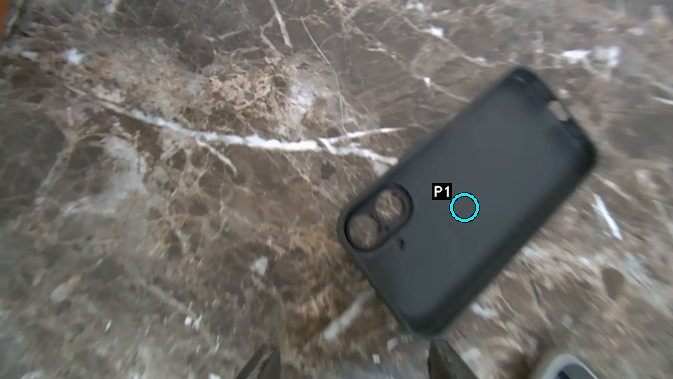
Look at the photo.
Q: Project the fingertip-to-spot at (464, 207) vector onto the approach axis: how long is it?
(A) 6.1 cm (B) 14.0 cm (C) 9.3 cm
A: A
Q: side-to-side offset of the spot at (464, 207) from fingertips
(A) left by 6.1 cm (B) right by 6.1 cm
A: B
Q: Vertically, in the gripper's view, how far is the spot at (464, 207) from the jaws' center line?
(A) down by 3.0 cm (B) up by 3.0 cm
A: B
